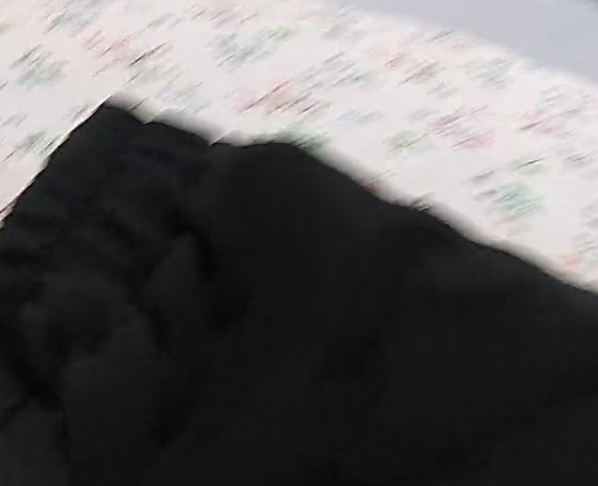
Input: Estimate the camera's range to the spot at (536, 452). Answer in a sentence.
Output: Measured from the camera, the spot at (536, 452) is 15.2 centimetres away.
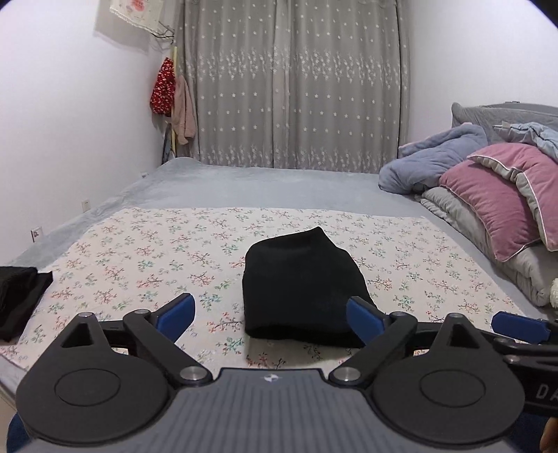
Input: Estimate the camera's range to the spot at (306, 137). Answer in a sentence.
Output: Measured from the camera, the spot at (306, 137) is 227.0 centimetres away.
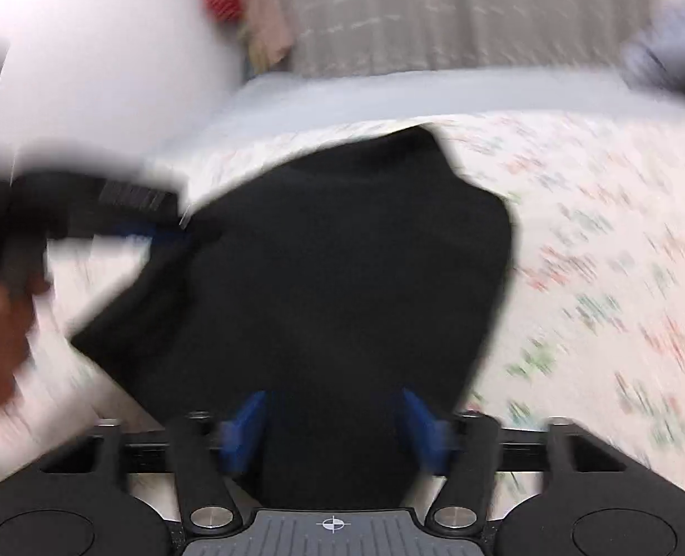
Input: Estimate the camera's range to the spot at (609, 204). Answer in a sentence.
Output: Measured from the camera, the spot at (609, 204) is 31.8 centimetres away.
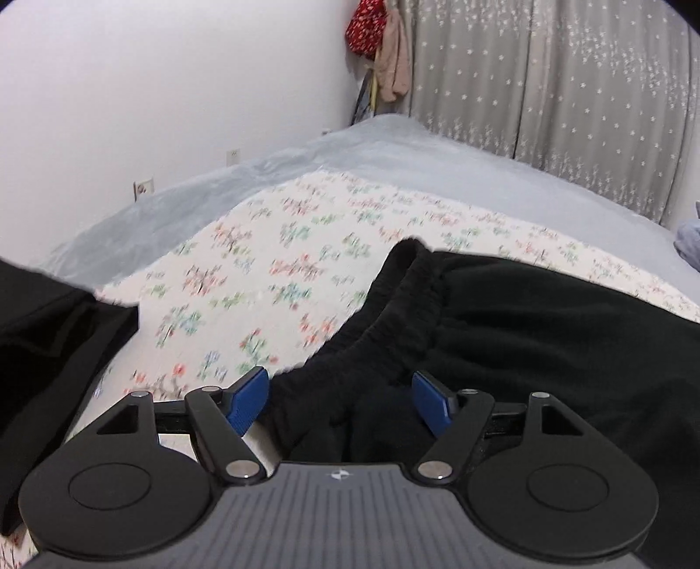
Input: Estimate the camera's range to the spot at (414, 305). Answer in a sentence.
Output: Measured from the camera, the spot at (414, 305) is 25.7 centimetres away.
